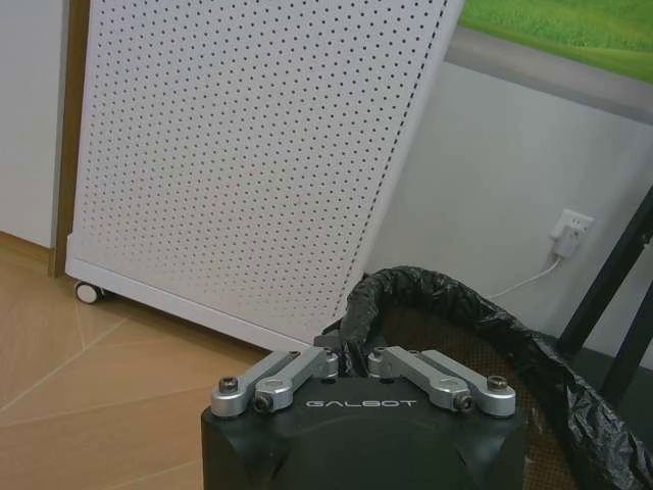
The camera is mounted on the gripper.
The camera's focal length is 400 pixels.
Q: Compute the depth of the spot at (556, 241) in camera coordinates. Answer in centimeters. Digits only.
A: 110.8
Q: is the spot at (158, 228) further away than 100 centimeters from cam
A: no
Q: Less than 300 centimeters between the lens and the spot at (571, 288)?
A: yes
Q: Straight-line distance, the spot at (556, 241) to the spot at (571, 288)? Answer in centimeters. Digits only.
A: 15.7
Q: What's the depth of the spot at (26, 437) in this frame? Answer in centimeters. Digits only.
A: 53.6
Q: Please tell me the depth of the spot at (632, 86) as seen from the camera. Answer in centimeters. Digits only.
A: 97.4
